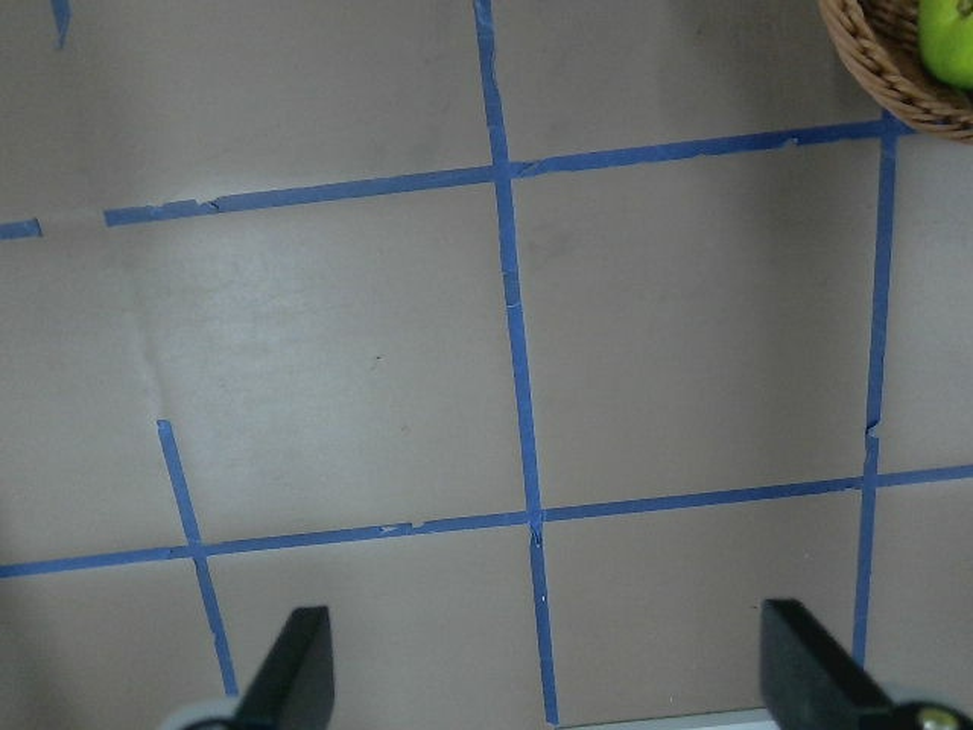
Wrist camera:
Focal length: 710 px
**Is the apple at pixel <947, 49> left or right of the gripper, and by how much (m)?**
Right by 0.222 m

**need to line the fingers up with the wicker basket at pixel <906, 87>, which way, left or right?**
Right

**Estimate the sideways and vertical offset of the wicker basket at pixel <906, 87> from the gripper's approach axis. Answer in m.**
Right by 0.196 m; up by 0.178 m

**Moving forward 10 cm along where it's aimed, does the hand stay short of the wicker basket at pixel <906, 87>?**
Yes

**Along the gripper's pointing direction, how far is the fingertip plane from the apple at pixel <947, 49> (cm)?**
22.5 cm

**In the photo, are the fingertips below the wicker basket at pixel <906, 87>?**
Yes

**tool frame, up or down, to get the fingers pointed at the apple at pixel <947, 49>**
Up

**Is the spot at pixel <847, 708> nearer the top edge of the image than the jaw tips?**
No

